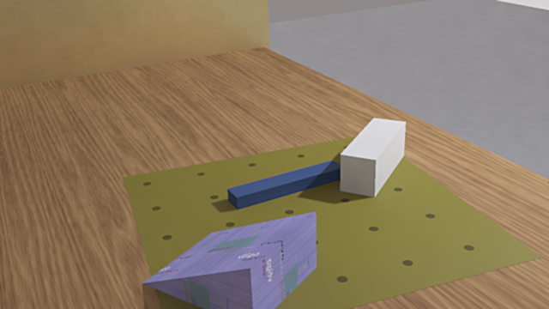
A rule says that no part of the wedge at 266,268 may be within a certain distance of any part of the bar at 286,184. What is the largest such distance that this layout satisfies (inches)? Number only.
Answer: 1.8
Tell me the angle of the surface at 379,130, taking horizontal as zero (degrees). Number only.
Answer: 0
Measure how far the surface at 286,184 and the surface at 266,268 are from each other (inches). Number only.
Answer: 7.3
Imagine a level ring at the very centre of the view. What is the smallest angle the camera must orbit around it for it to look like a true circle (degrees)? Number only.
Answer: 66
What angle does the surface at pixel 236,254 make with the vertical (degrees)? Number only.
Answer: 65
